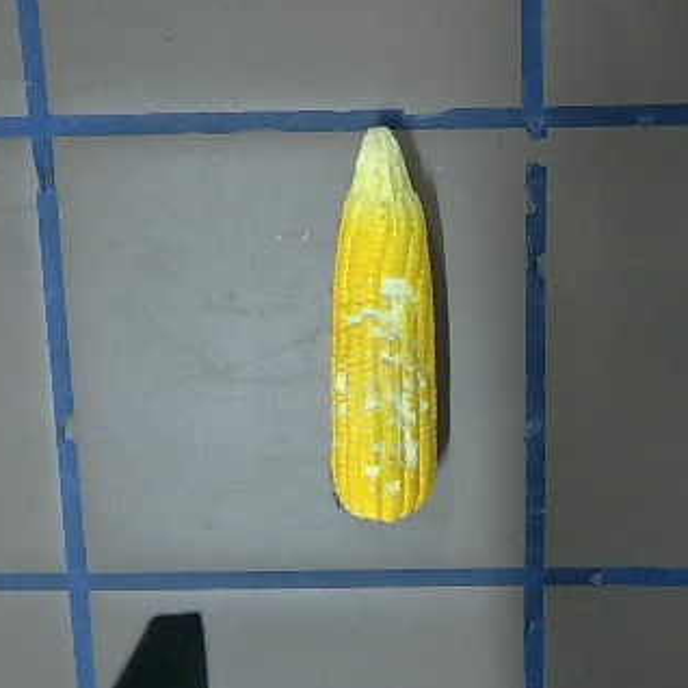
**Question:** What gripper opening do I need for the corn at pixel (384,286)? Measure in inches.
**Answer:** 1.8 inches.

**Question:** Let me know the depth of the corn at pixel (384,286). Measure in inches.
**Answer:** 17.9 inches.

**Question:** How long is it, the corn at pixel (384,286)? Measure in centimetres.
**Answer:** 18.6 centimetres.

